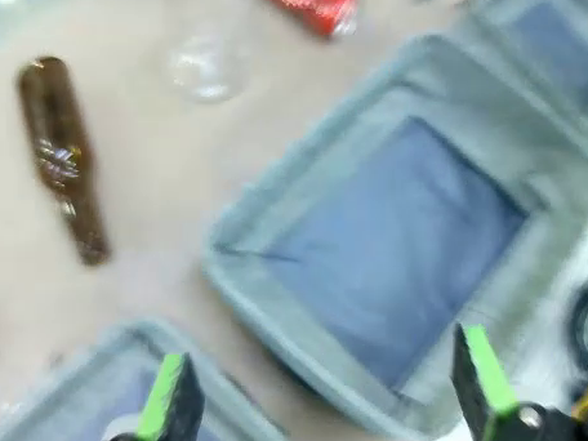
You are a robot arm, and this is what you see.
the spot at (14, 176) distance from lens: 37.0 cm
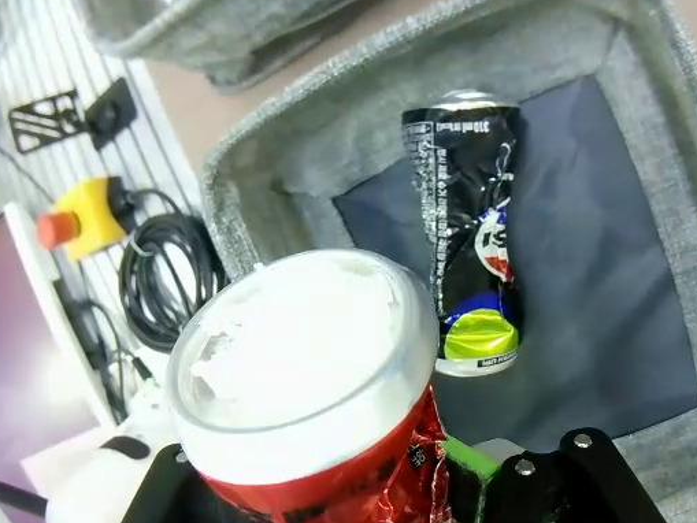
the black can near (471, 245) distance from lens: 21.6 cm
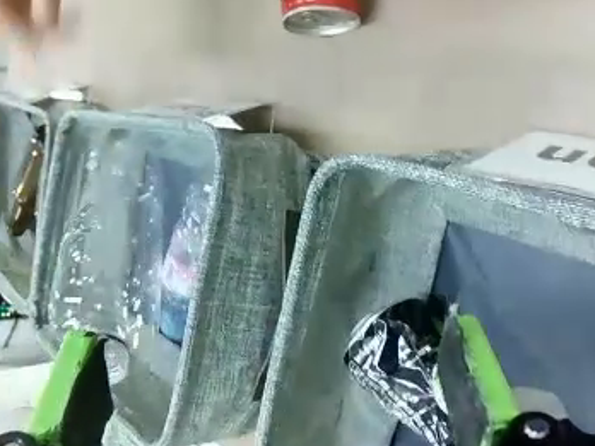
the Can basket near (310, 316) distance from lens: 34.3 cm
